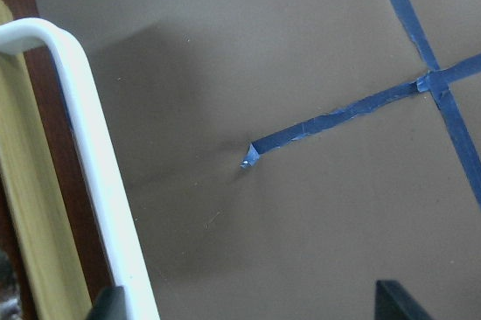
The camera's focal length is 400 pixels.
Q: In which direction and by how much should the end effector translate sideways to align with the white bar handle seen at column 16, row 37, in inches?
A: left by 3.4 in
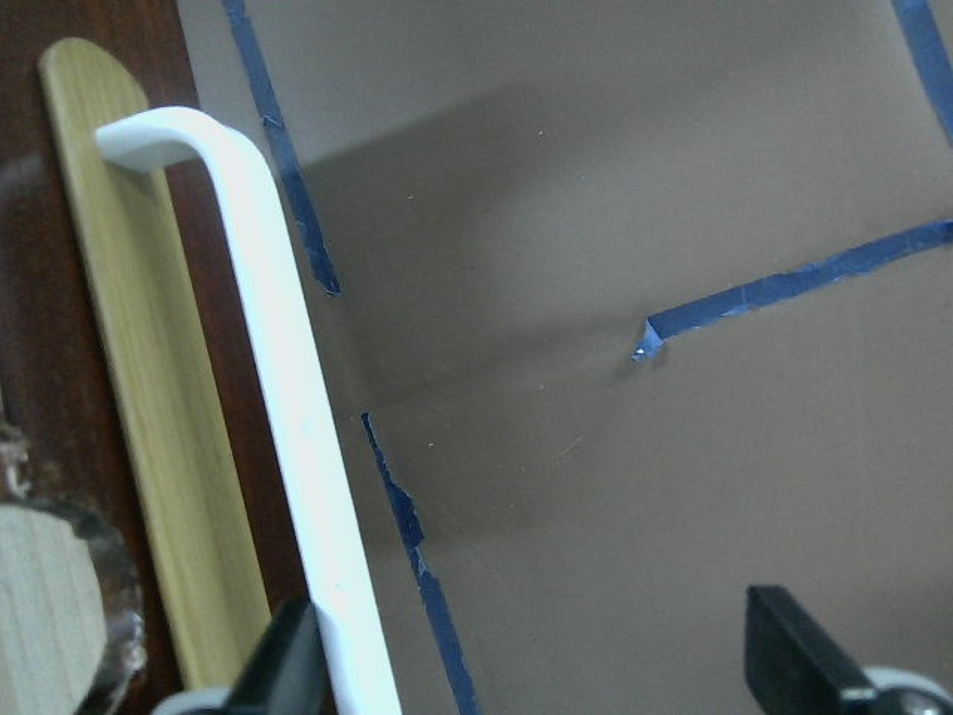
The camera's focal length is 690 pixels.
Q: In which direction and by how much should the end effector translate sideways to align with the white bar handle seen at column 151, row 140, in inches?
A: left by 3.3 in
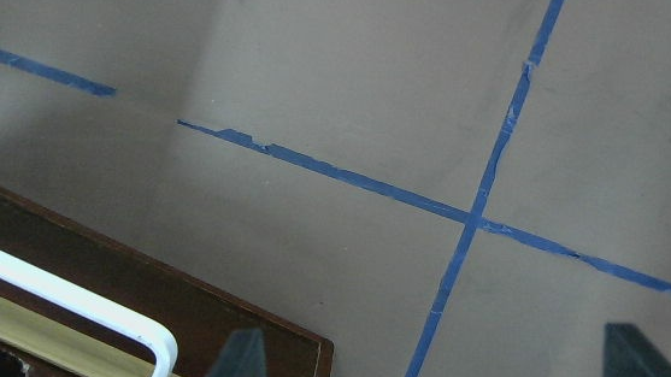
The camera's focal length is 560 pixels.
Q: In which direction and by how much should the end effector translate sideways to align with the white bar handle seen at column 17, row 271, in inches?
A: left by 8.1 in
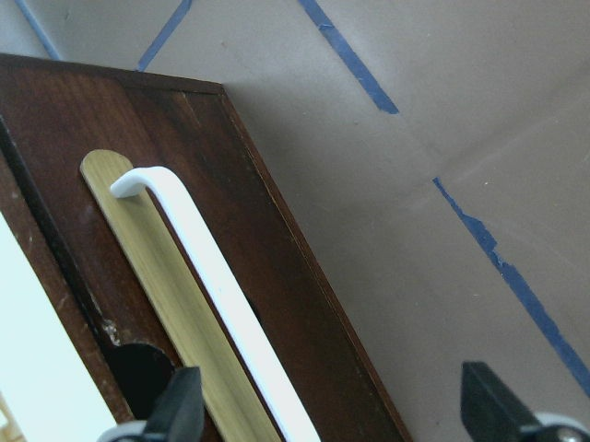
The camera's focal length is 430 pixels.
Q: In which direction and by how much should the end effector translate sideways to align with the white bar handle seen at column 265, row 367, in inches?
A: left by 1.0 in
